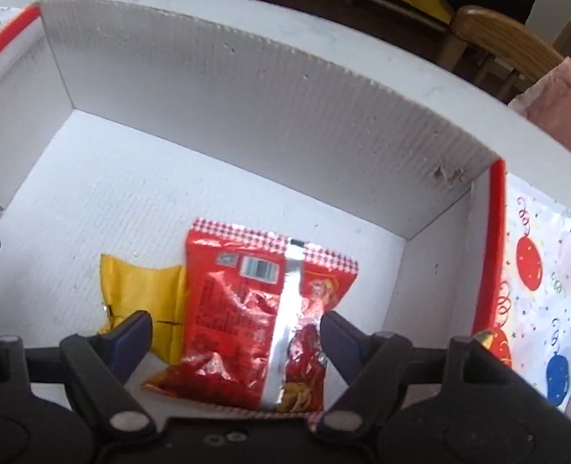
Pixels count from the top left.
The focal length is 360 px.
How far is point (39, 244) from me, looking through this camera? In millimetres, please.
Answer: roughly 198 millimetres
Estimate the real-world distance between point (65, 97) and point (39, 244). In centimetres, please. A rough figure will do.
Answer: roughly 11 centimetres
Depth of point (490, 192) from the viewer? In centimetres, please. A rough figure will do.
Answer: roughly 15 centimetres
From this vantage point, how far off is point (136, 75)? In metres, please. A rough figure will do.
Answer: roughly 0.19 metres
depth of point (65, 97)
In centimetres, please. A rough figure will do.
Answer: roughly 22 centimetres
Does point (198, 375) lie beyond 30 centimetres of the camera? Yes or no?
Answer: no
